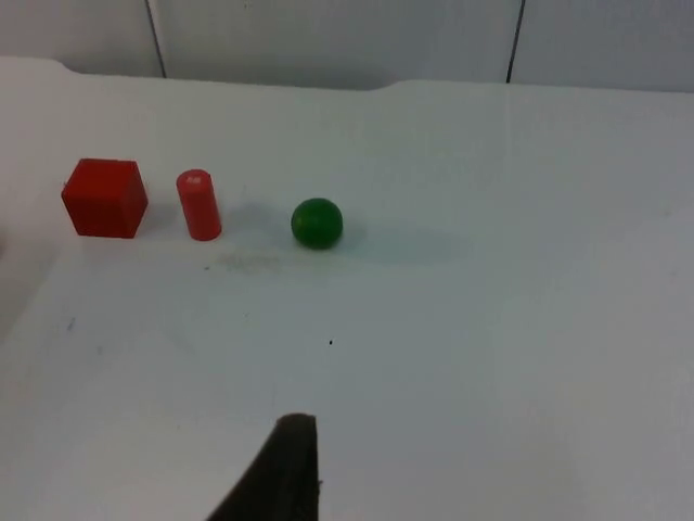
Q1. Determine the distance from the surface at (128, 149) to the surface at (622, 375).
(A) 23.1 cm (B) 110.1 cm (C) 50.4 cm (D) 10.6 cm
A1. (C)

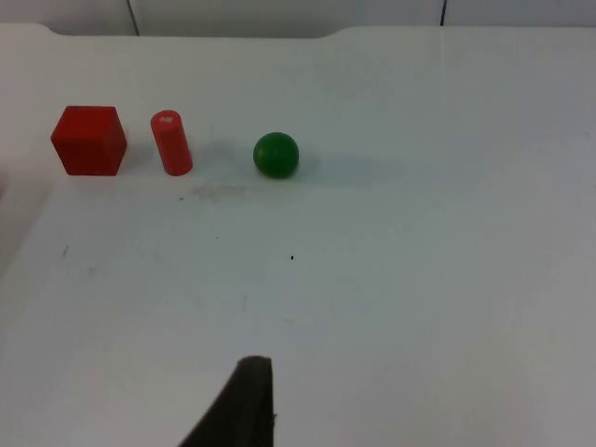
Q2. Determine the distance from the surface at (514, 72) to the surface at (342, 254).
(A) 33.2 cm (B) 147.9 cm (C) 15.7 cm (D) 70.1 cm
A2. (A)

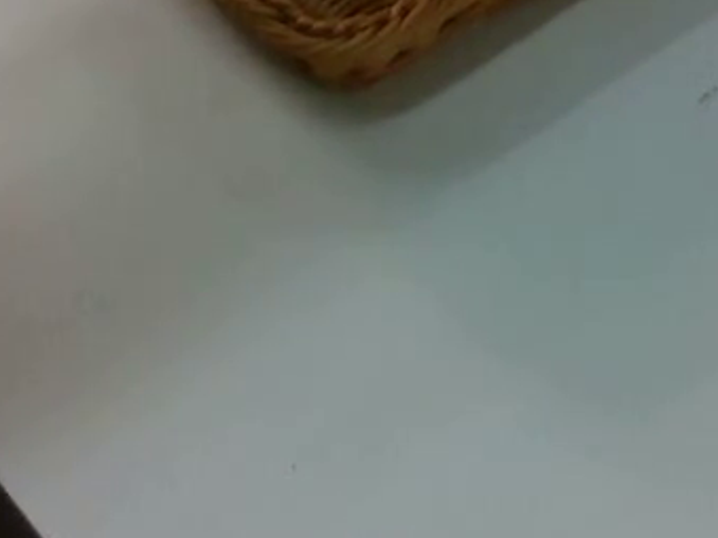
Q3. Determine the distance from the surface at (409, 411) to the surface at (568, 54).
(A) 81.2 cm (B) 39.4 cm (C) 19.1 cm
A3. (C)

